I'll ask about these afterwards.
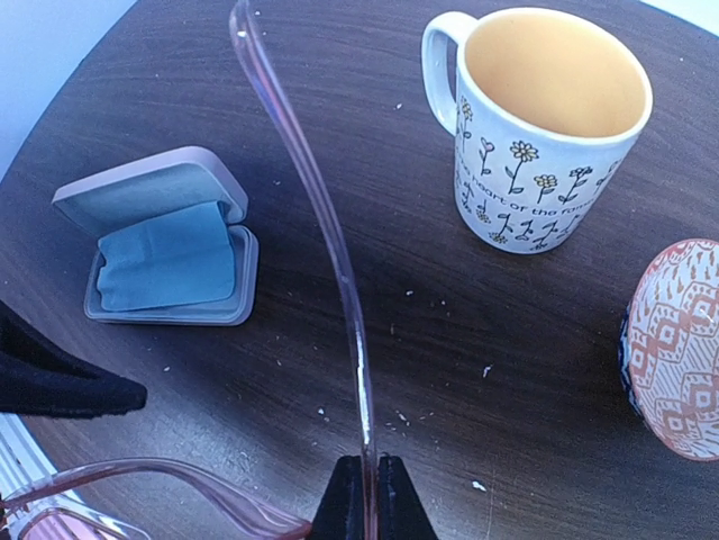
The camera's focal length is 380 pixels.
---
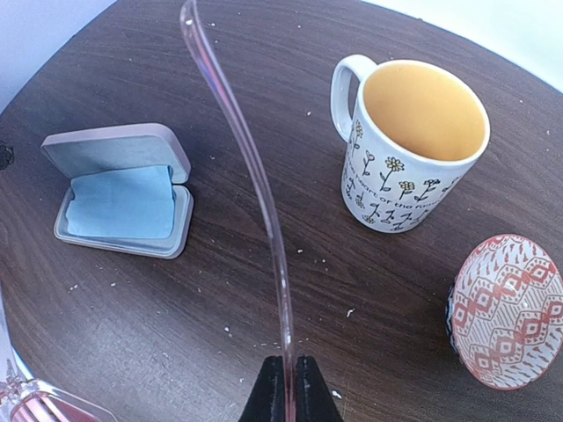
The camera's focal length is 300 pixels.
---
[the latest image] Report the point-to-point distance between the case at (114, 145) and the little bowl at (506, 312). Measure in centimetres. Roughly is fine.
Approximately 37 centimeters
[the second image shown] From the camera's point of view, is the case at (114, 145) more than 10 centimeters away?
Yes
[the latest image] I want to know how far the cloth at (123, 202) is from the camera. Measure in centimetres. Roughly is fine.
Approximately 27 centimeters
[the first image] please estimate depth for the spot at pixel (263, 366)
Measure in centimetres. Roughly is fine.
Approximately 23 centimeters
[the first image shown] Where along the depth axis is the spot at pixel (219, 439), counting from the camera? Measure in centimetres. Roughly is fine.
Approximately 22 centimeters
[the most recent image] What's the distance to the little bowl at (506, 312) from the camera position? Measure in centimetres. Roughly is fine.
Approximately 20 centimeters
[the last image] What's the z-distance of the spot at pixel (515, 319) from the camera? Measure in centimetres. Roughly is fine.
Approximately 20 centimeters
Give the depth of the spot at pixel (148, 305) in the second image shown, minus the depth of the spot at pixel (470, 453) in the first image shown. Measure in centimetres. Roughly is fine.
4 centimeters
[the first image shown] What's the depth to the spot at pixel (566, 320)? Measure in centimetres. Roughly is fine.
Approximately 21 centimeters
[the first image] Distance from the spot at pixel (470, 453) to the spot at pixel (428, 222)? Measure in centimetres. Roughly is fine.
Approximately 15 centimeters
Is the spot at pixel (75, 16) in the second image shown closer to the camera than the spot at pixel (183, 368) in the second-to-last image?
No
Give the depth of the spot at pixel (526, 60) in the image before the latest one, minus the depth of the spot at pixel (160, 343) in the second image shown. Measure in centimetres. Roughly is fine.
-6 centimeters
